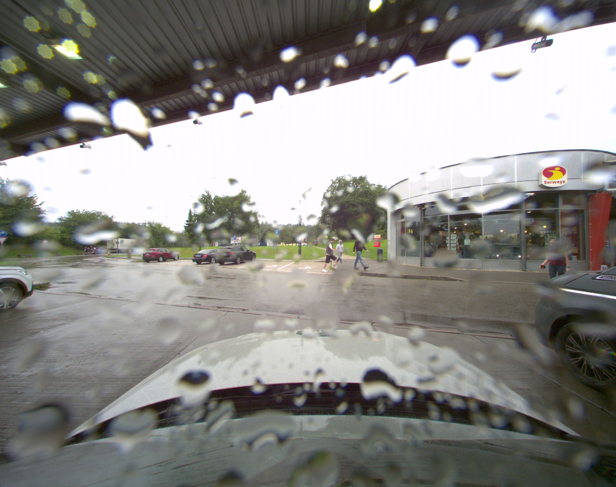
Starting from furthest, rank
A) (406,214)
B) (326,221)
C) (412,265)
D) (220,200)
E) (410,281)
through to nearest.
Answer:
1. (220,200)
2. (326,221)
3. (406,214)
4. (412,265)
5. (410,281)

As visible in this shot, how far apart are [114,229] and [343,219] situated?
73.6 metres

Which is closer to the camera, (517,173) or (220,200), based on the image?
(517,173)

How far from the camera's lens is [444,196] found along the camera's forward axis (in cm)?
1231

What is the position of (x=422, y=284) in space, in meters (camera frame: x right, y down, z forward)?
(4.22, 1.49, 8.45)

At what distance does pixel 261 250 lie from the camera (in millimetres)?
31389

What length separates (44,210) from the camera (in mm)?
45195

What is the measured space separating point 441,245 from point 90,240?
7533cm

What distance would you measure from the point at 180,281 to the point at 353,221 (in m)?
42.3

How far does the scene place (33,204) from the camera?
43537mm

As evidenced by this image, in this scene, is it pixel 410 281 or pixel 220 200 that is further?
pixel 220 200

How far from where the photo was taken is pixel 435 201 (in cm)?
1277

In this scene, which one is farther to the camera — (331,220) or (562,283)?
(331,220)

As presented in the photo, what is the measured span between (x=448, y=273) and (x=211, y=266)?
55.7 ft

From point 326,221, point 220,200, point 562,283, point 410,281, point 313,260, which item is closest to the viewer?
point 562,283

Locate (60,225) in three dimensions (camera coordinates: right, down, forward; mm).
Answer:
(-57283, -4083, 54402)

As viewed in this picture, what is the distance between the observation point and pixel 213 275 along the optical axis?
1216 centimetres

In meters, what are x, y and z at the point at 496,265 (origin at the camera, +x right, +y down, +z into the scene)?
(9.28, 1.05, 11.20)

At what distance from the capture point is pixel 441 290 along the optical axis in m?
7.33

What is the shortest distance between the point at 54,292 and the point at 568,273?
12.9 metres

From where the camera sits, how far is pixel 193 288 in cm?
843

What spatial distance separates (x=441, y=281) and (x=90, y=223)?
76604 mm

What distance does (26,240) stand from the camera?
141ft
